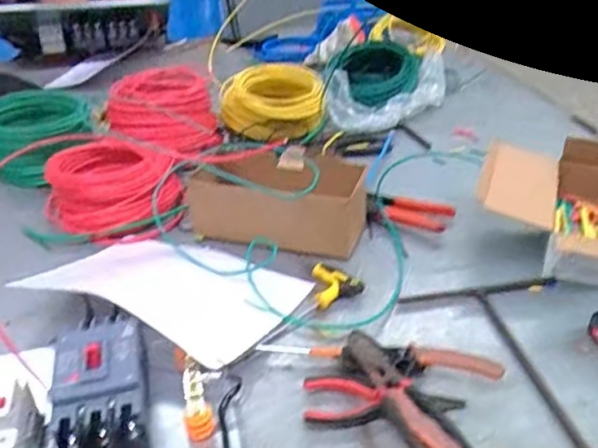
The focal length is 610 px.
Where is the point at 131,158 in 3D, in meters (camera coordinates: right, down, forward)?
(-0.247, -0.097, 0.898)

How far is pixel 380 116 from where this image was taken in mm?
1082

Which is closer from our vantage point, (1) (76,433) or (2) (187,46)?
(1) (76,433)

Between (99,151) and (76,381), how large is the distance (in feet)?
1.564

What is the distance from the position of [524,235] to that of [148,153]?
1.813ft

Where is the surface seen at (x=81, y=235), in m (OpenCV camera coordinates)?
(-0.300, 0.016, 0.837)

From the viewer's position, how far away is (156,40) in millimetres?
1565

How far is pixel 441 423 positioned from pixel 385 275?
8.76 inches

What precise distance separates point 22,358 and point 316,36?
1186mm

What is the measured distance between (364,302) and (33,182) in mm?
542

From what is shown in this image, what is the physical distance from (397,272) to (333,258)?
0.083 meters

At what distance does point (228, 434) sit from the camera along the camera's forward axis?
1.792 feet

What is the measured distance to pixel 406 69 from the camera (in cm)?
118.0

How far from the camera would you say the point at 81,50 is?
1.512 m

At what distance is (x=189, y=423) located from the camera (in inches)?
21.48

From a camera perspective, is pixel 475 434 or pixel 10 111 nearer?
pixel 475 434

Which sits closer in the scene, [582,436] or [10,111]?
[582,436]

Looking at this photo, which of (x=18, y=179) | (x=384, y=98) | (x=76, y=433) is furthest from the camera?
(x=384, y=98)

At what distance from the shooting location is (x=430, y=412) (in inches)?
22.45

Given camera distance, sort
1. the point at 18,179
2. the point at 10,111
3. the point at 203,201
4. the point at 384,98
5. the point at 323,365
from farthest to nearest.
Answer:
the point at 384,98 > the point at 10,111 > the point at 18,179 > the point at 203,201 > the point at 323,365

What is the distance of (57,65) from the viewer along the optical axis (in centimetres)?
154.0

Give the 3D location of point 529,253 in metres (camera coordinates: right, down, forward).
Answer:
(0.303, 0.039, 0.798)

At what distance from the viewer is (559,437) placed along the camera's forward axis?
547 mm
